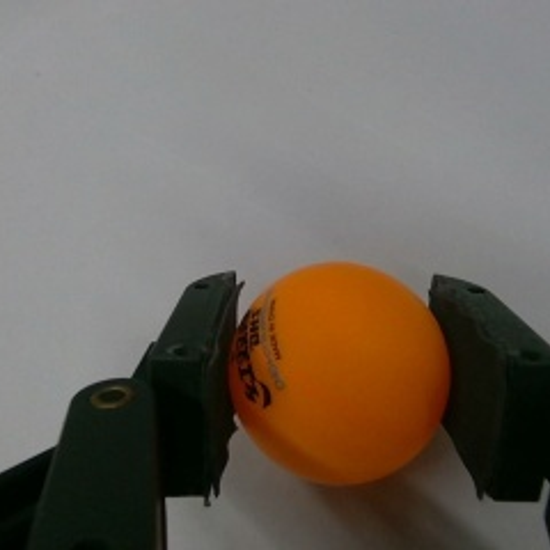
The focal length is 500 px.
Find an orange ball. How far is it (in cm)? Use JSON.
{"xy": [340, 360], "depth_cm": 6.3}
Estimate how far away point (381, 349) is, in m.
0.065
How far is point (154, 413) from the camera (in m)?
0.064
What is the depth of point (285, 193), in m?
0.144
